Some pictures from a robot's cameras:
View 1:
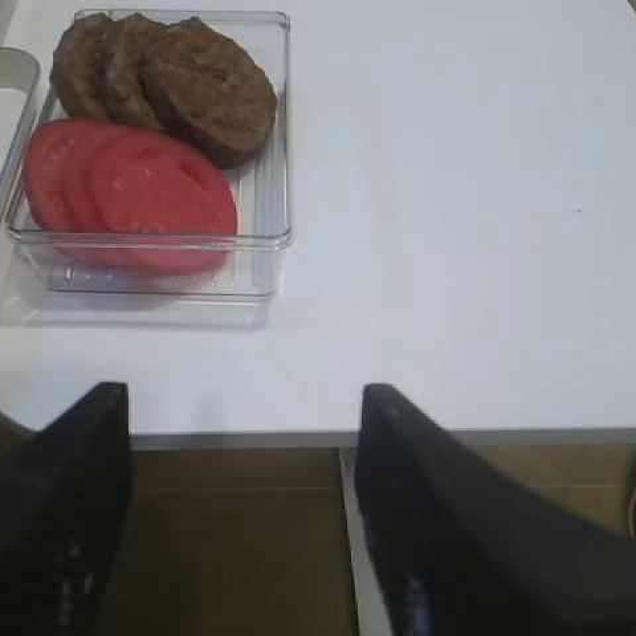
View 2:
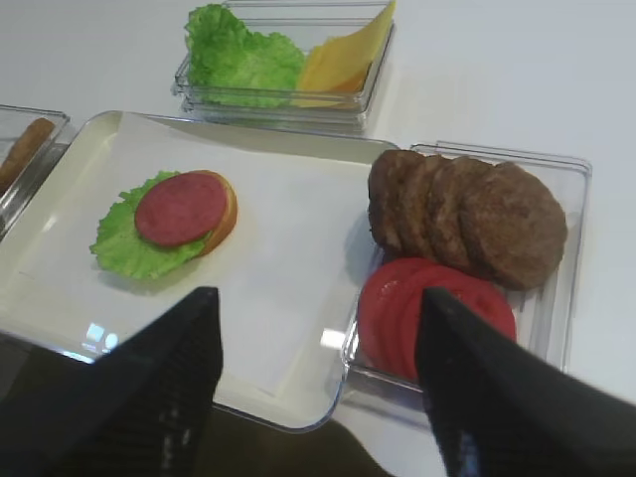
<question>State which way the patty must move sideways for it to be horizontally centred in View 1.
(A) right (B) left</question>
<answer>A</answer>
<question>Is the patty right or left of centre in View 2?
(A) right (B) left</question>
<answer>A</answer>
